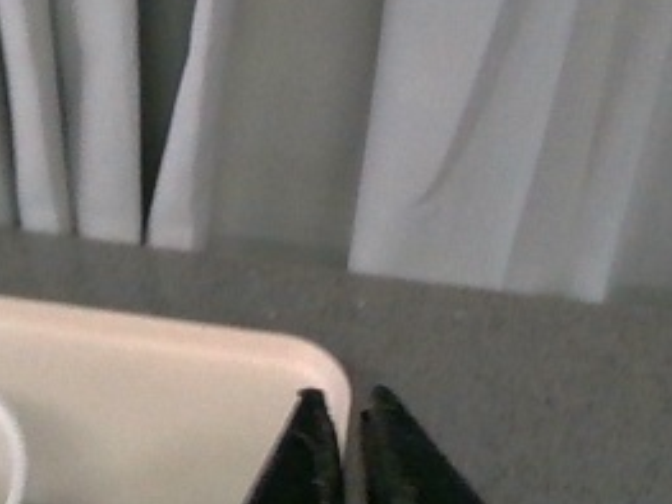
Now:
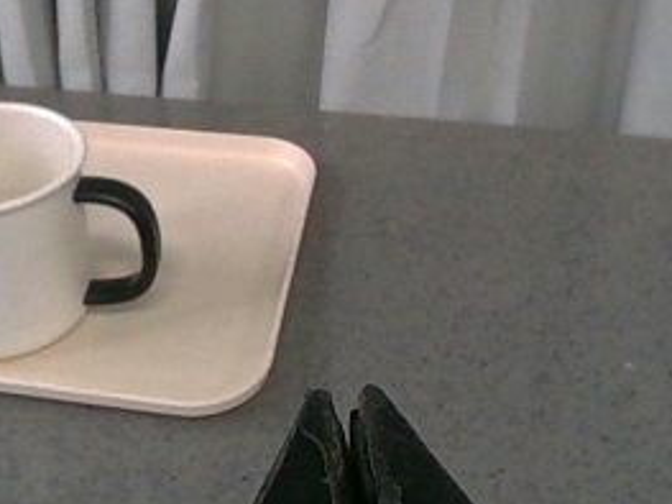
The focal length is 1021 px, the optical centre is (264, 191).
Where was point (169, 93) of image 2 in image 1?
[157, 240]
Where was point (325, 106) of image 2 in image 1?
[358, 267]
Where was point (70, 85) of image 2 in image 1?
[31, 224]
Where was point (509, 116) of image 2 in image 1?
[596, 291]
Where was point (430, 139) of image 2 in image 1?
[495, 323]
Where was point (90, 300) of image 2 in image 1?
out of view
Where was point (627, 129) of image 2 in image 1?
out of view
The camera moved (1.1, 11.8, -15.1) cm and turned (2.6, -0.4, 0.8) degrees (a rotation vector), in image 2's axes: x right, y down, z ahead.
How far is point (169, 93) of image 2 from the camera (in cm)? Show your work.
Same point in image 1: (157, 240)
Lens distortion: small
Without the rotation = (157, 240) rotated by (-2.6, 0.4, -0.8) degrees = (165, 288)
Parallax in y = 288 - 93 = 195 px
Pixels from centre = 288 - 191 = 97 px
Depth = (focal length * move down - pixels from centre * move ahead) / parallax = (1021 * 11.8 - 97 * (-15.1)) / 195 = (12047.8 - (-1464.7)) / 195 = 13512.5 / 195 = 69.3 cm
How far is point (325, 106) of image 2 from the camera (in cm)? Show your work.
Same point in image 1: (358, 267)
Lens distortion: small
Without the rotation = (358, 267) rotated by (-2.6, 0.4, -0.8) degrees = (367, 312)
Parallax in y = 312 - 106 = 206 px
Pixels from centre = 312 - 191 = 121 px
Depth = (focal length * move down - pixels from centre * move ahead) / parallax = (1021 * 11.8 - 121 * (-15.1)) / 206 = (12047.8 - (-1827.1)) / 206 = 13874.9 / 206 = 67.4 cm
